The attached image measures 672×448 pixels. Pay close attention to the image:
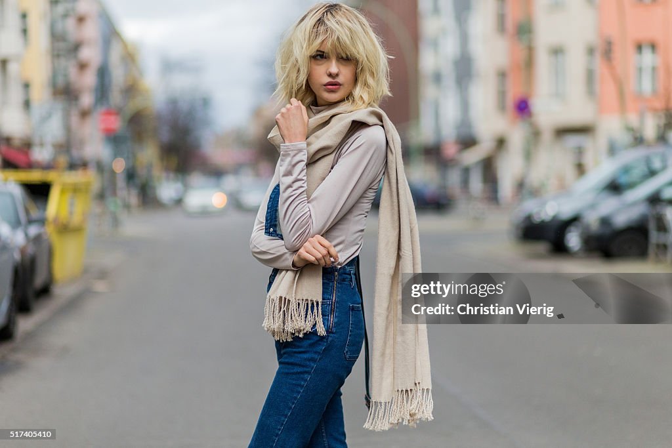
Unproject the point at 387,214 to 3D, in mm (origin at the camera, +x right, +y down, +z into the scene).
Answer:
(144, -26, 2885)

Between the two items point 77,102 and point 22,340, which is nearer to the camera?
point 22,340

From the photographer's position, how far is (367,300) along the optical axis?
12.9m

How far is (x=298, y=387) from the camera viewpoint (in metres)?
2.77

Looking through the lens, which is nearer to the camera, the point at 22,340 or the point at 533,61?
the point at 22,340

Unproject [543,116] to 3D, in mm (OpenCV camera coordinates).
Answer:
(8978, -4667, 44906)

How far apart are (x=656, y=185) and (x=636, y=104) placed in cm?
2161

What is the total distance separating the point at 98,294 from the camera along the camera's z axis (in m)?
13.6

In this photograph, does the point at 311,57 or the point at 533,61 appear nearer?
the point at 311,57

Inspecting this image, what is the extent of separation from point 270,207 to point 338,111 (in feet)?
1.07

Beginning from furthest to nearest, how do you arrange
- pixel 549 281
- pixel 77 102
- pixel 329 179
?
pixel 77 102 > pixel 549 281 > pixel 329 179

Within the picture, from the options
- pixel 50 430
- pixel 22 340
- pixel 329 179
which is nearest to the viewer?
pixel 329 179

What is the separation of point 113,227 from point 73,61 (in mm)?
5046

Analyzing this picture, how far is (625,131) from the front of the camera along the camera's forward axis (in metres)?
21.5

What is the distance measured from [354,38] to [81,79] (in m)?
59.8

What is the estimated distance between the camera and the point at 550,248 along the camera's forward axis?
20.0 metres

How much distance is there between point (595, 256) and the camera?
1823 cm

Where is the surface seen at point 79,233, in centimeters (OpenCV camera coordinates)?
(-391, 14, 1579)

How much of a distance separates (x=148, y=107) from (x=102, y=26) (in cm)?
727

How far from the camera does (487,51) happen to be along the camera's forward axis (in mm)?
52156

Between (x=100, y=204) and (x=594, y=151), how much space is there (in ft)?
66.3

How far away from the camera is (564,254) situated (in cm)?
1877

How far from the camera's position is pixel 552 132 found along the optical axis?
1758 inches
